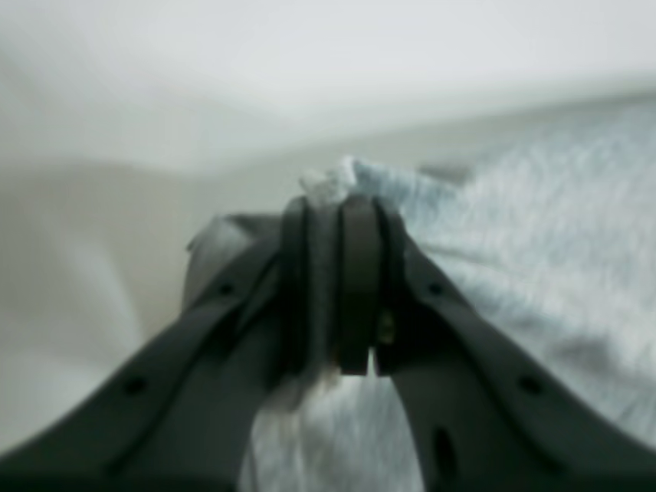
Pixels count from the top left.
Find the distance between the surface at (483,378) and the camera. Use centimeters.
6.3

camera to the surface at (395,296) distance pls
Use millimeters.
92

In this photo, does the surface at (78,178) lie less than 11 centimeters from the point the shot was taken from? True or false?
False.

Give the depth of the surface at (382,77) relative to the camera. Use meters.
0.173

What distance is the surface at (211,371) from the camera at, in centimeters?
7.1

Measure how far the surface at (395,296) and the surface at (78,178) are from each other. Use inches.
5.3

